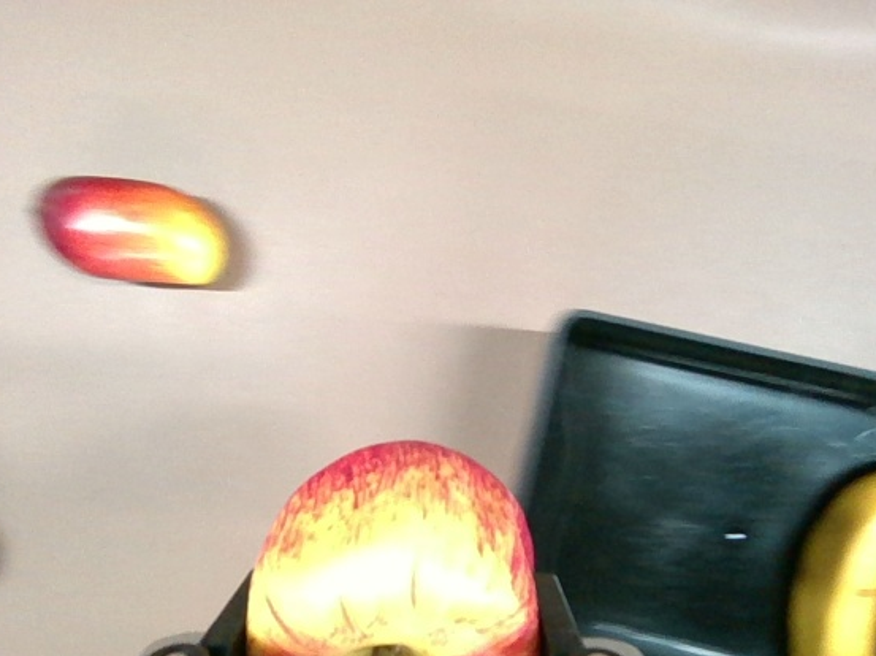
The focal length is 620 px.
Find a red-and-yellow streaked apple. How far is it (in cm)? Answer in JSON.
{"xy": [392, 587], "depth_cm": 11.9}
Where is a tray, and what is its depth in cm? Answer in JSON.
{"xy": [674, 474], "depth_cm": 40.8}
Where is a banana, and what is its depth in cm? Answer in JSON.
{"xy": [865, 610], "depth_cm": 36.8}
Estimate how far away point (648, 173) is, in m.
0.396
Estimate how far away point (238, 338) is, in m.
0.422
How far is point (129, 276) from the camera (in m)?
0.384
